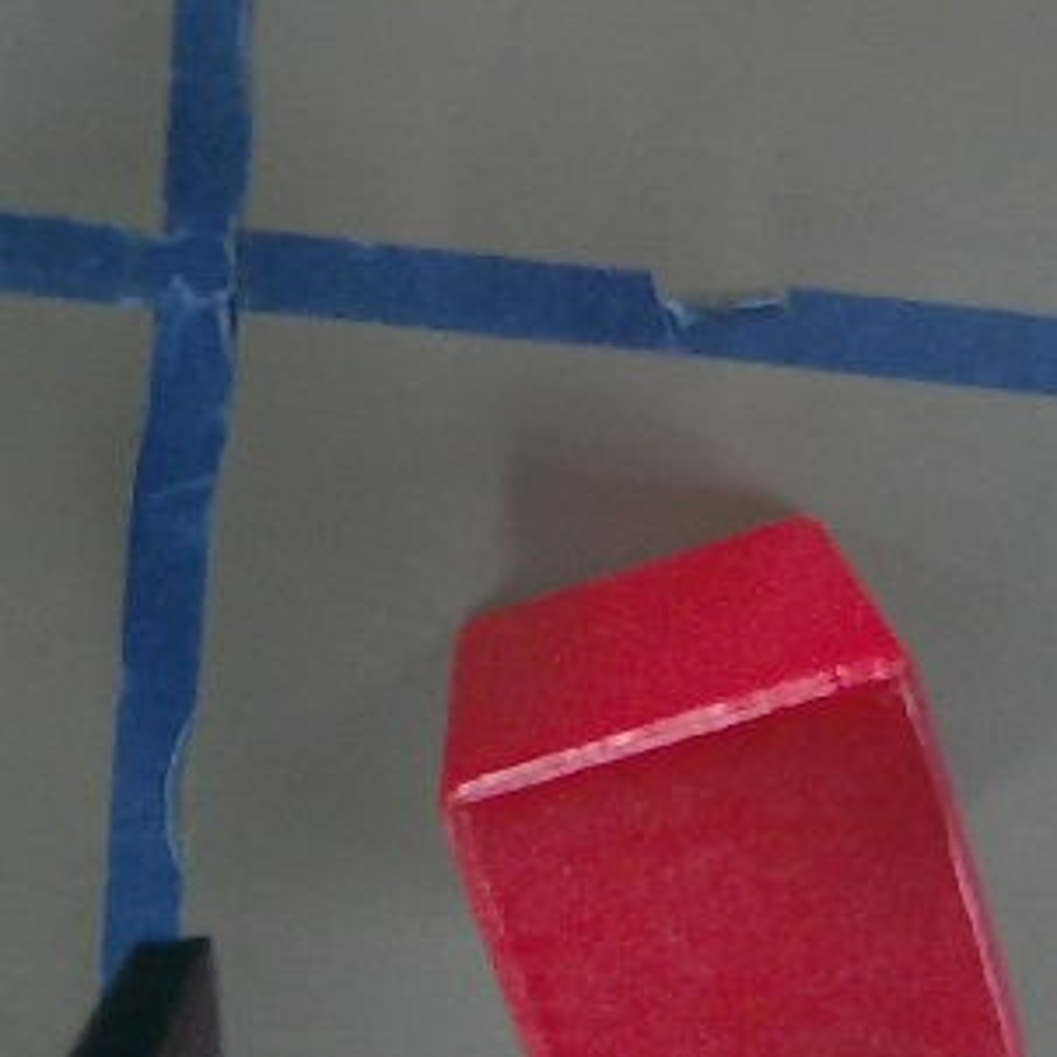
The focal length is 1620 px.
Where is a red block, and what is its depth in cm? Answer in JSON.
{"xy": [705, 820], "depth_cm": 15.9}
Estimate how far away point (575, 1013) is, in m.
0.16
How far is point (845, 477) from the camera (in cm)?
20.8
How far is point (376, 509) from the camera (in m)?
0.21
